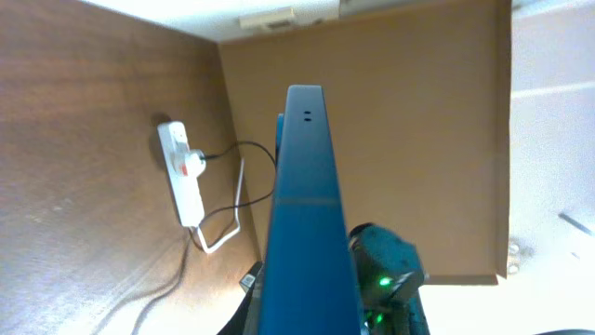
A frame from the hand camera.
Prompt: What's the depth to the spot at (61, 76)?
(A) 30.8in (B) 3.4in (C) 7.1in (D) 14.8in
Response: D

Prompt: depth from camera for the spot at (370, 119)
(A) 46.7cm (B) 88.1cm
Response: B

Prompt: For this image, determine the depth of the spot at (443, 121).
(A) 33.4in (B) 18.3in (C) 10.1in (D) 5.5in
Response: A

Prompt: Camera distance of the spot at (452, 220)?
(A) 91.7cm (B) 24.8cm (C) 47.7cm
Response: A

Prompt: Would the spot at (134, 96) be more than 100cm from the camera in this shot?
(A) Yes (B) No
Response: B

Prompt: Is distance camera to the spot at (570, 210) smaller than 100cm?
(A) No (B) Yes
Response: A

